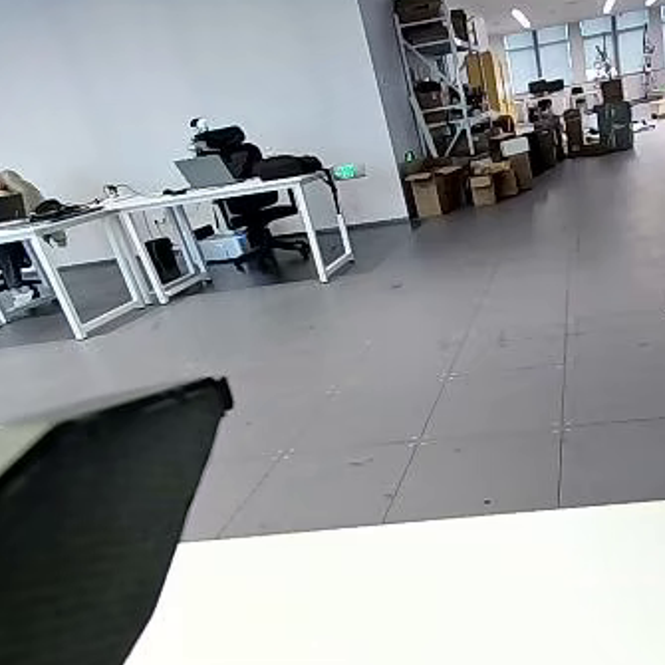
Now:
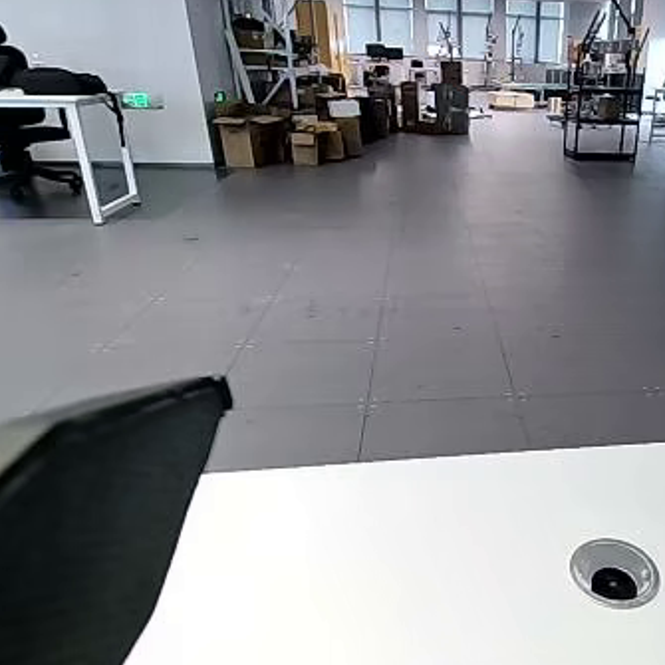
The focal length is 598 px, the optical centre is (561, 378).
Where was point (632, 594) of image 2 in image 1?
out of view
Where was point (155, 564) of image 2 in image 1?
on the gripper
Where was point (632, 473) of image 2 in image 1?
out of view
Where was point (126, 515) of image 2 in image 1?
on the gripper
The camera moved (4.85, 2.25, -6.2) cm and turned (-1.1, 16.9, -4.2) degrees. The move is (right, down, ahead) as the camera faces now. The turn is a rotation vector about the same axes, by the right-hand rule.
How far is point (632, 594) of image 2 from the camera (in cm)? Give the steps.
Match in image 1: out of view, so can't triangulate
Depth ≈ 40.2 cm
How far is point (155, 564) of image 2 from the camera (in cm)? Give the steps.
Match in image 1: it moves with the camera, so can't triangulate
Depth ≈ 7.9 cm
